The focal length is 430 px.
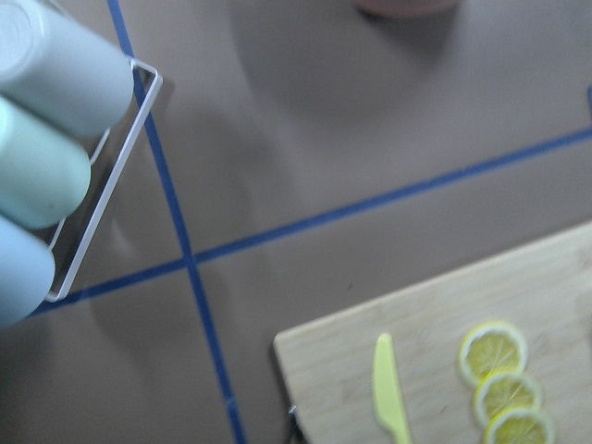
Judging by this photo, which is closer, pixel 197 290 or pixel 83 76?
pixel 83 76

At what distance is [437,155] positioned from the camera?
39.9cm

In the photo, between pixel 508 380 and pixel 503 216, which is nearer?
pixel 508 380

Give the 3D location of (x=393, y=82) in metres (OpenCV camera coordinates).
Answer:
(0.091, -0.133, 0.402)

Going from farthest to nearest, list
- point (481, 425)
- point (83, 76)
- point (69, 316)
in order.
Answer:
point (69, 316)
point (481, 425)
point (83, 76)

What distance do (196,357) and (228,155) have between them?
0.188 m

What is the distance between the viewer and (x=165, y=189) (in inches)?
15.78

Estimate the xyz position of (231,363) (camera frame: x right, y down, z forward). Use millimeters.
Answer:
(-59, 126, 392)

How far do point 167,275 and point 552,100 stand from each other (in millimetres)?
393

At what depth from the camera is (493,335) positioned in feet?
1.240

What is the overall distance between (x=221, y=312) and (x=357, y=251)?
0.449ft

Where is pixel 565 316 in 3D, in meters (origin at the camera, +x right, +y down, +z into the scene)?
(0.239, 0.082, 0.381)

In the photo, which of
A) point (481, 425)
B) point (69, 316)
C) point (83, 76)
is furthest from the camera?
point (69, 316)

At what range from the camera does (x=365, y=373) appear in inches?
14.77

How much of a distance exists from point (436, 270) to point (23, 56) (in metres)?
0.352

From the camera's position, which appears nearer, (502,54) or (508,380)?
(508,380)

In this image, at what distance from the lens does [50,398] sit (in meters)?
0.392

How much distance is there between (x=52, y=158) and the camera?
0.287m

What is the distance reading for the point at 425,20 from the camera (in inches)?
15.91

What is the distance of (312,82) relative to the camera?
1.322ft

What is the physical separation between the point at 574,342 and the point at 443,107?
0.241m

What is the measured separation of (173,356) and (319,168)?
218 millimetres

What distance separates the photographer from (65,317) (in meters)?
0.396
